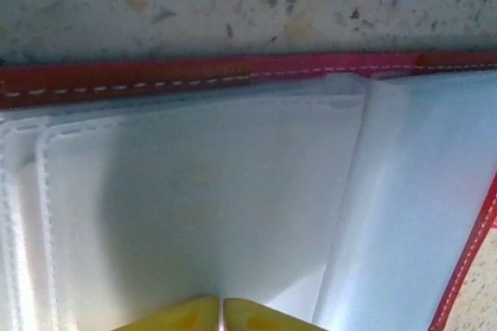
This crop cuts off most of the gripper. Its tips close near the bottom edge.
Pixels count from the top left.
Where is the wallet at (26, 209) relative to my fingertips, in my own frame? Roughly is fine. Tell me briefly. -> 3cm left, 4cm up and 1cm back in the gripper frame.
